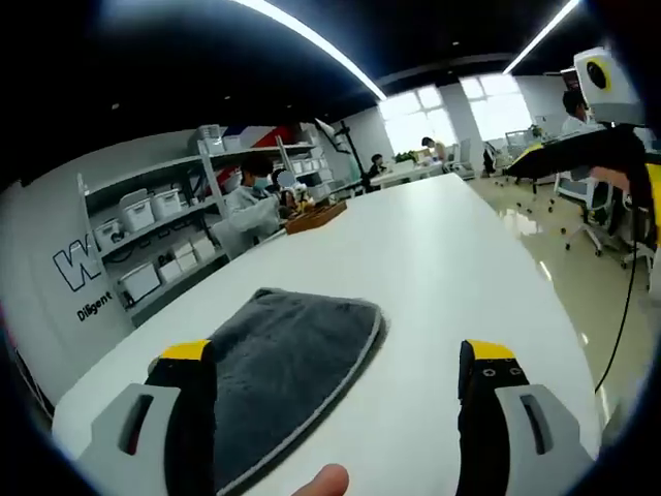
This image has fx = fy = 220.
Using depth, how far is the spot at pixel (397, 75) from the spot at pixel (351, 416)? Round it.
Close to 5.6 m.
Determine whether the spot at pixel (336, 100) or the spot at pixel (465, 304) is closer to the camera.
The spot at pixel (465, 304), by the look of it.
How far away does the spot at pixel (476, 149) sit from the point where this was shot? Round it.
Depth: 4.3 m.
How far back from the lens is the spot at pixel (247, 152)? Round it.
About 2.6 m.
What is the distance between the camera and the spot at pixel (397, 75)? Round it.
It's 3.7 m away.
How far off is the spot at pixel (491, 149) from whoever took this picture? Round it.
Approximately 3.2 m.
